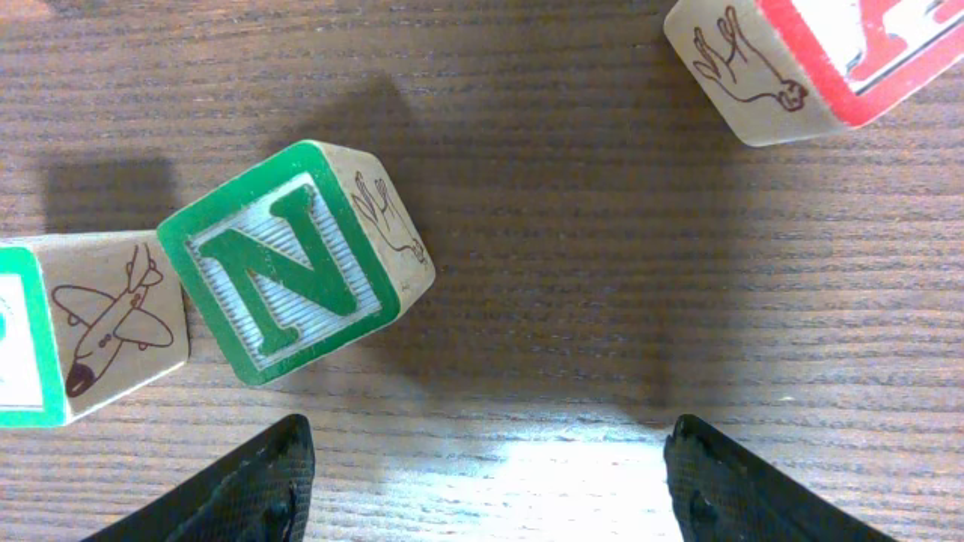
<question>tool tip to the airplane-sided cube at (97, 325), distance please
(Unit: cm) Just the number.</question>
<answer>7.1</answer>
<question>tool tip to the red-bordered cube at (823, 60), distance please
(Unit: cm) Just the number.</question>
<answer>8.2</answer>
